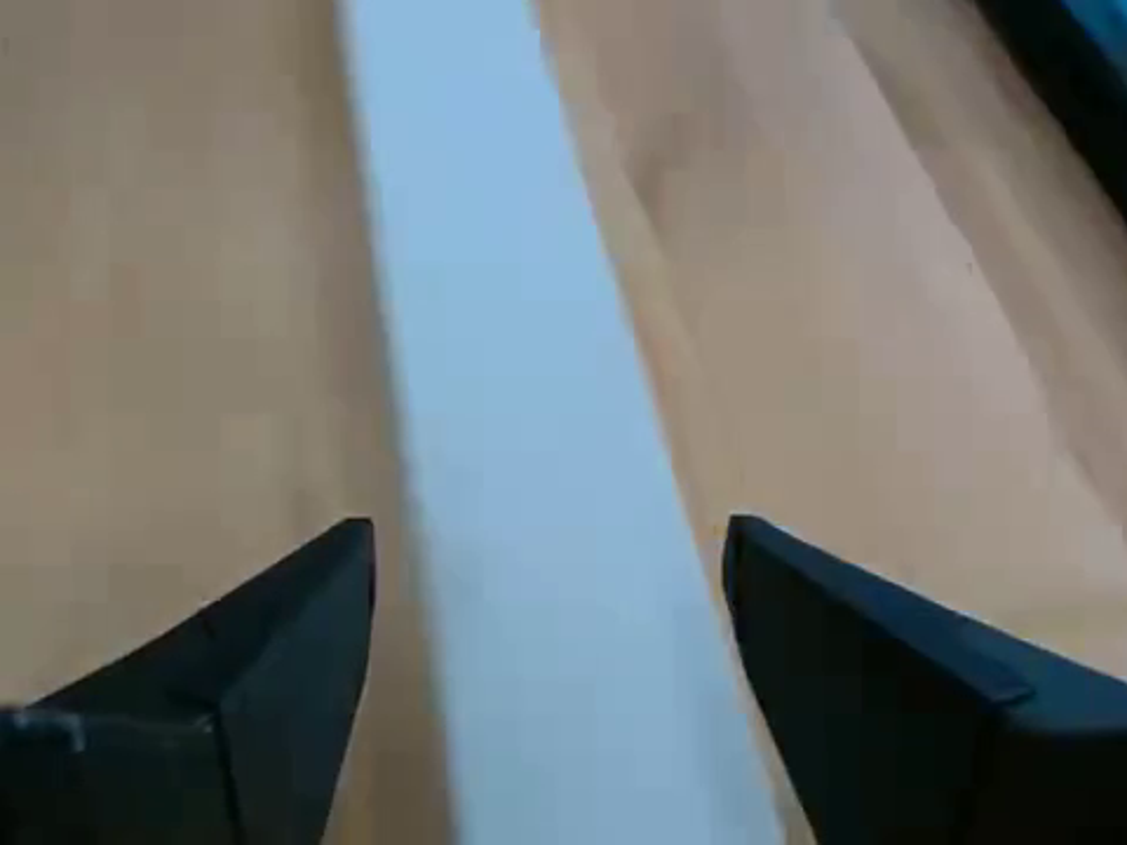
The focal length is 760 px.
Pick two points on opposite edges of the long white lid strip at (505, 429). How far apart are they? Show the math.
Real span ~ 5.5 cm
Opposite edges: (401, 445), (652, 407)
Apparent span = sqrt((652 - 401)**2 + (445 - 407)**2) = 254 px
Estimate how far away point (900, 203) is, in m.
0.21
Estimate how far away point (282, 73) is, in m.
0.19
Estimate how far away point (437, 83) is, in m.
0.20
